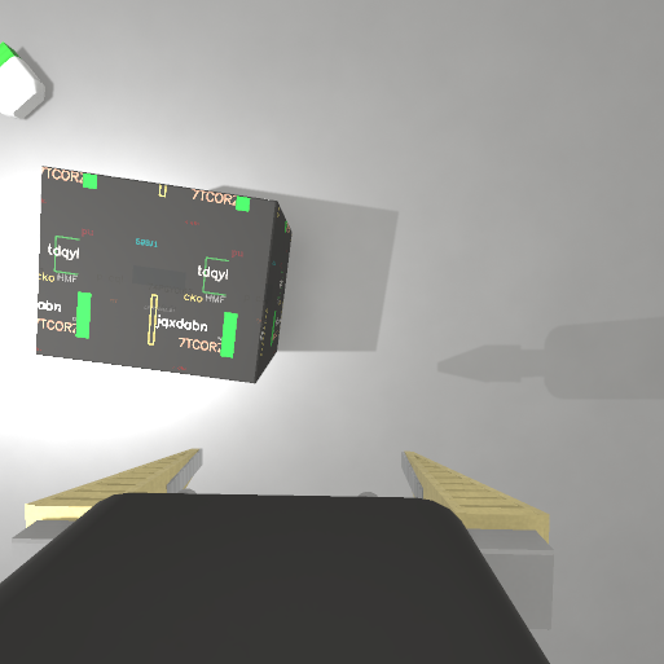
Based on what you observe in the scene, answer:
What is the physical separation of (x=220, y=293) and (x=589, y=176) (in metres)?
0.276

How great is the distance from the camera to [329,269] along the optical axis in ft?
0.745

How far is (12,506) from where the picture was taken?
0.243m

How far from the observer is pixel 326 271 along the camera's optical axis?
0.745 feet

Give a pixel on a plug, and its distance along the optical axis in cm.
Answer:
(9,82), 18.9 cm

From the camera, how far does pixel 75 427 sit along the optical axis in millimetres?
236

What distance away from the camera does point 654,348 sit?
0.813ft

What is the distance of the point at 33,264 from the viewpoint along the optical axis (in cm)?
21.6

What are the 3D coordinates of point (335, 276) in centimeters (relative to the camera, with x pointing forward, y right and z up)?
(22.8, 0.3, 4.3)

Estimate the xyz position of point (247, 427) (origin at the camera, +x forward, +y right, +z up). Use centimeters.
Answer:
(24.2, -6.8, -7.7)

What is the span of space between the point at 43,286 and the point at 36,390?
0.144m

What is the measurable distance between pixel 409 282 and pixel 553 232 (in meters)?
0.114

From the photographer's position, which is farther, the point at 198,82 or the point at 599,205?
the point at 599,205

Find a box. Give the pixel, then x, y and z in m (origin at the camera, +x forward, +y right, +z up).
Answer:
[159, 276], at (0.143, -0.085, 0.028)

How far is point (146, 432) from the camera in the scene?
239 mm

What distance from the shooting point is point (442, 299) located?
23.4 centimetres

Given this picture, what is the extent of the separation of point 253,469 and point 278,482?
0.024 meters
